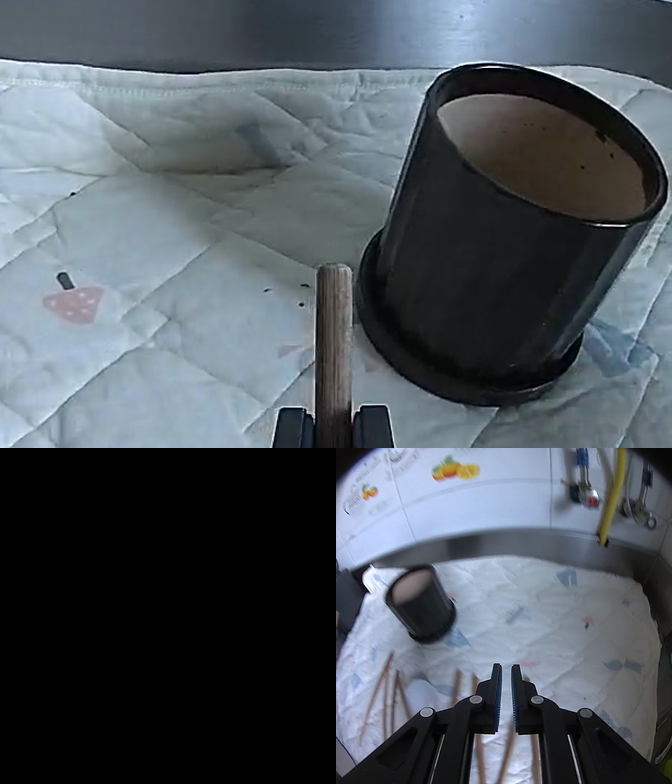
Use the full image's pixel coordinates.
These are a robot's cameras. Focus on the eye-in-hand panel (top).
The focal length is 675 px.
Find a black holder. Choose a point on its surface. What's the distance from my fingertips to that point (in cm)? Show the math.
Where the fingertips would meet: pixel (337, 425), depth ≈ 13.1 cm
Black holder: pixel (508, 246), depth ≈ 23.5 cm
Ahead = object depth − fingertip depth = 23.5 − 13.1 = 10.4 cm
Right of the fingertips ≈ 6.1 cm
Down from the fingertips ≈ -3.6 cm
Straight-line distance = √(ahead² + right² + down²) = √(10.4² + 6.1² + (-3.6)²) = 12.6 cm
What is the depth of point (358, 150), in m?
0.399
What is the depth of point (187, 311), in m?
0.299
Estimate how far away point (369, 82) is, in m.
0.386
